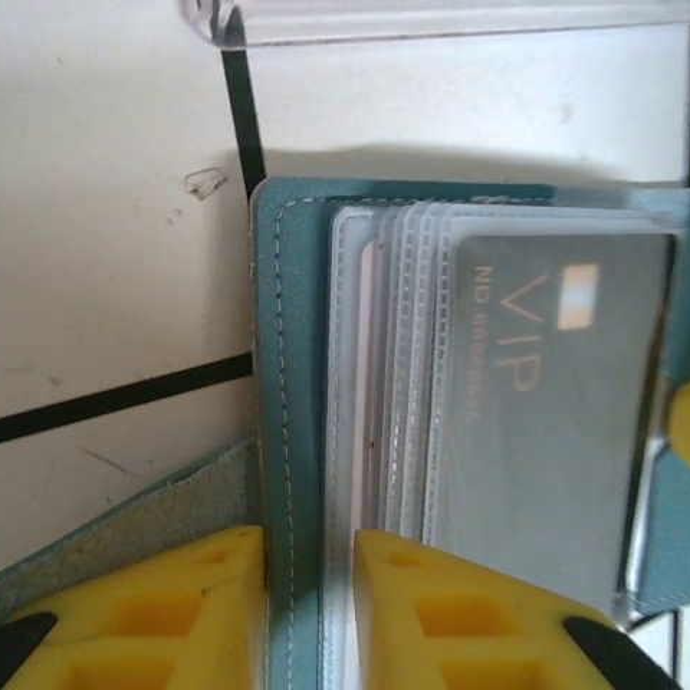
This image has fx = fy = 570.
end effector approach distance the credit cards at pixel (x=558, y=388) = 23 mm
end effector aim correction toward the credit cards at pixel (x=558, y=388) = Right by 46 mm, then up by 19 mm
